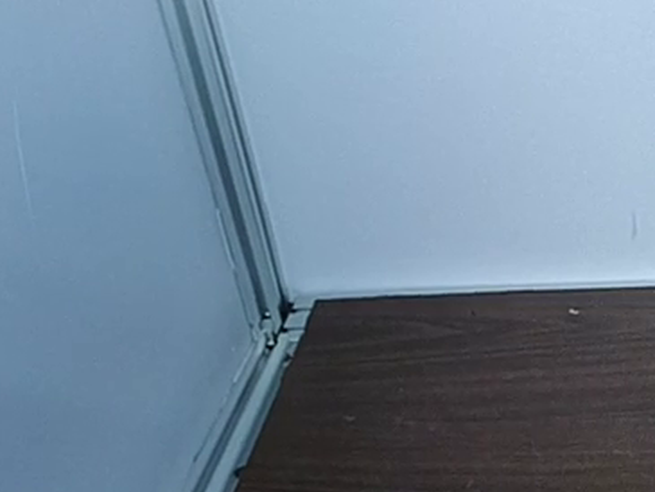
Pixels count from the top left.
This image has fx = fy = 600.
[request] Which is at less depth: point (609, 331) or point (56, 221)?
[reply] point (56, 221)
[request] Find the distance between point (492, 85) and the camera. [mm] Roughly is fine. Just the number.
[reply] 428
[request] Estimate depth: point (112, 451). [mm] Roughly is fine. Just the number.
[reply] 301
[request] What distance is point (623, 196) from the camera at? [mm] Roughly is fine. Just the number.
[reply] 436
[request] Point (435, 245): more than 930 millimeters from the lens or not?
[reply] Nope.
[request] If I'm looking through this camera, how far away is point (192, 176)? [mm] Roughly is fine. Just the number.
[reply] 448
[request] So how far is point (609, 331) from point (56, 221)? [mm] Roughly is fine. Just the number.
[reply] 350
